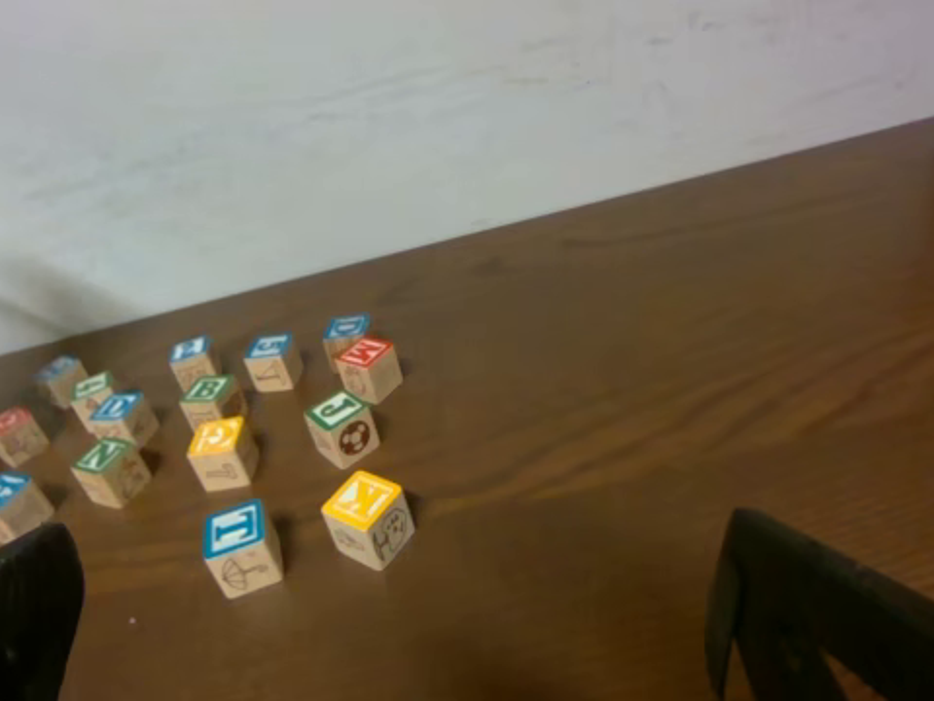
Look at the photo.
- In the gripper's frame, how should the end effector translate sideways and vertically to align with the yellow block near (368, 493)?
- 1.0 centimeters to the left; 11.8 centimeters down
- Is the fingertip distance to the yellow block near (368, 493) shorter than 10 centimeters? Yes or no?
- no
